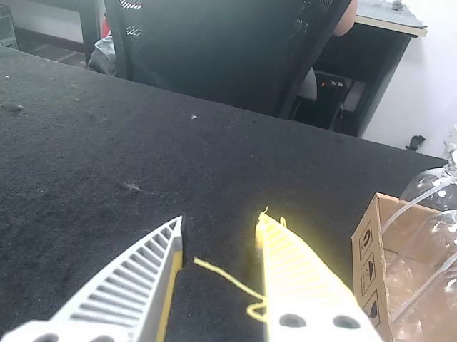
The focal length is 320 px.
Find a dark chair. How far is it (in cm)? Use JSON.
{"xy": [214, 43], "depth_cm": 64.4}
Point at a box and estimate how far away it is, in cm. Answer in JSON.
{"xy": [371, 249], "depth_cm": 23.6}
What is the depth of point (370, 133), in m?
1.668
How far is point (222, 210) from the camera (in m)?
0.293
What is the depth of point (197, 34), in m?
0.643
